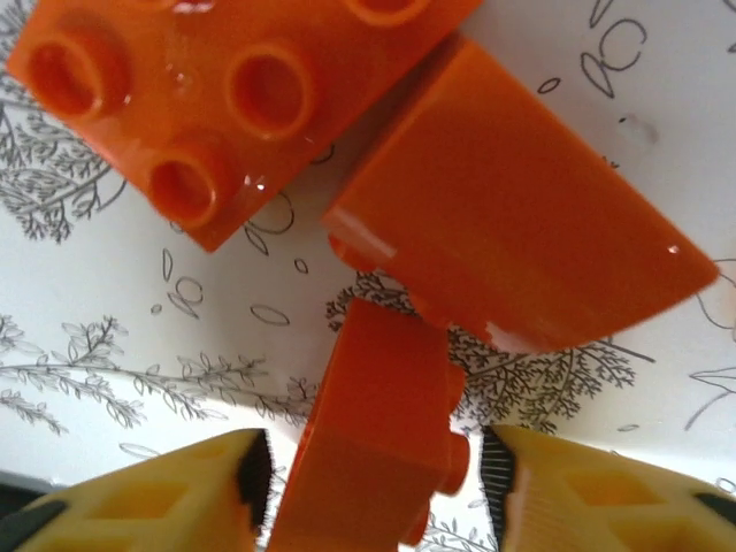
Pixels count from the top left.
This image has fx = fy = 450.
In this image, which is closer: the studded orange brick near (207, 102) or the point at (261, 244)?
studded orange brick near (207, 102)
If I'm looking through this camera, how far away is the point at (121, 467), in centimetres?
12.3
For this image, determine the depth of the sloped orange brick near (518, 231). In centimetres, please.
4.3
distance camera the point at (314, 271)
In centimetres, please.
8.3
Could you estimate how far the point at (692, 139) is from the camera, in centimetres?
6.3
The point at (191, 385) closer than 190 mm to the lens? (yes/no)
Yes.
